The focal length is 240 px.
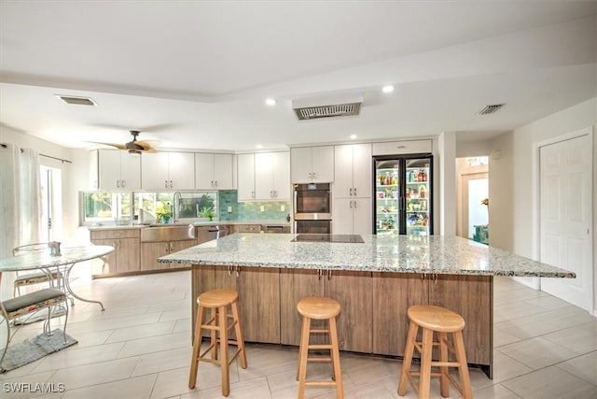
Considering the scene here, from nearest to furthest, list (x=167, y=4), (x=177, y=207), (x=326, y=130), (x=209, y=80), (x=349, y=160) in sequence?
(x=167, y=4) → (x=209, y=80) → (x=326, y=130) → (x=349, y=160) → (x=177, y=207)

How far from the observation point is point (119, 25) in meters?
1.56

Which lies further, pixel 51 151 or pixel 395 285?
pixel 51 151

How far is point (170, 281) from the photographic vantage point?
3941 millimetres

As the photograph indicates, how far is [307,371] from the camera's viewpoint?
182cm

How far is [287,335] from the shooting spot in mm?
2018

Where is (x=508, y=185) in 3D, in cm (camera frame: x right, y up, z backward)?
(347, 23, -400)

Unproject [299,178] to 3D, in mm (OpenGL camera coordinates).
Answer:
(25, 388, -4387)

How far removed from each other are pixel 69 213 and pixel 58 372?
3.66 metres

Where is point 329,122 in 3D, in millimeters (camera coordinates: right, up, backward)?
(410, 1003, -3182)

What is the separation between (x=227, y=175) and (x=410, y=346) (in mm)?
4312

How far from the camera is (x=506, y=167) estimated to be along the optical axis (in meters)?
4.07

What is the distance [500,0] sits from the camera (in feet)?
4.78

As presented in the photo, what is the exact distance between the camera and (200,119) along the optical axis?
302cm

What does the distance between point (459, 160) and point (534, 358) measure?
6.07 metres

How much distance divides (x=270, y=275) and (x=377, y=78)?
74.7 inches

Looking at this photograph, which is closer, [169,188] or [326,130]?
[326,130]

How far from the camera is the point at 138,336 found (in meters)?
2.32

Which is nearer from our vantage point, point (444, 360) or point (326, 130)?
point (444, 360)

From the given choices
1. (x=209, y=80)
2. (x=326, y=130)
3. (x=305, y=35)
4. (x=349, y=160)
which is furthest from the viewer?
(x=349, y=160)

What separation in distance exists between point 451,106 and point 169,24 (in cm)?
272

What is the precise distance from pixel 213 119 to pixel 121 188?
273 cm

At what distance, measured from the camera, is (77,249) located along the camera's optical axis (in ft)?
9.42
